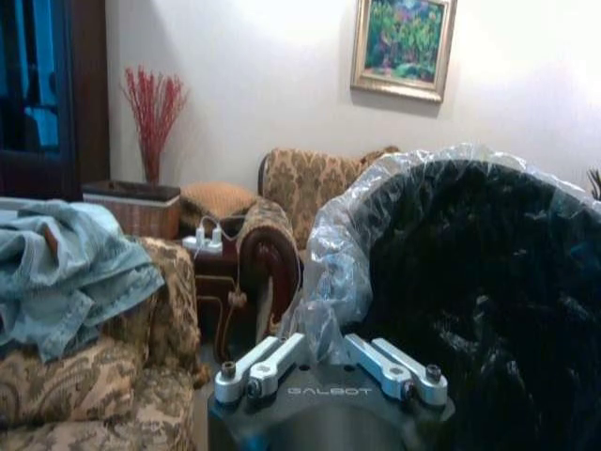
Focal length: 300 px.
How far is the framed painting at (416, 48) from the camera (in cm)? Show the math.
True span ≈ 80.1 cm
Opposite edges: (355, 43), (450, 51)
Span in pixels = √((450 - 355)² + (51 - 43)²) = 95 px
Distance from the camera = focal length · true span / span in pixels = 300 · 80.1 / 95 = 252.9 cm
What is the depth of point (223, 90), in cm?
230.8
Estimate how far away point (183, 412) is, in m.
0.83
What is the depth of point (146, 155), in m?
2.11
